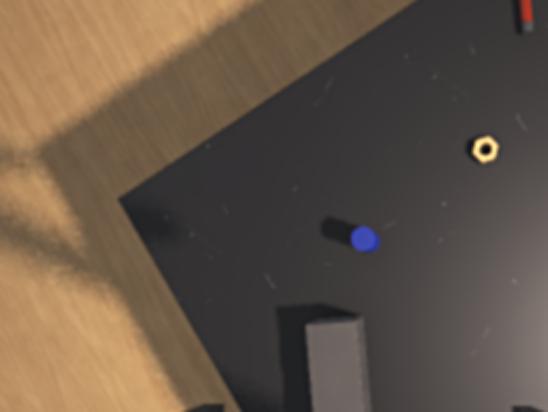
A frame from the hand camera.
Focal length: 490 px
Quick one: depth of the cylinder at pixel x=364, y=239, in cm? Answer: 41 cm
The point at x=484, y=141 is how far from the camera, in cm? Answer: 43 cm
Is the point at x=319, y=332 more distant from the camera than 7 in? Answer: Yes
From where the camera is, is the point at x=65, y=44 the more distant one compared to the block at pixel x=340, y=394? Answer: Yes
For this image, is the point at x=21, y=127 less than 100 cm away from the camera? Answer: No
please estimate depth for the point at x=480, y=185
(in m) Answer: 0.43 m
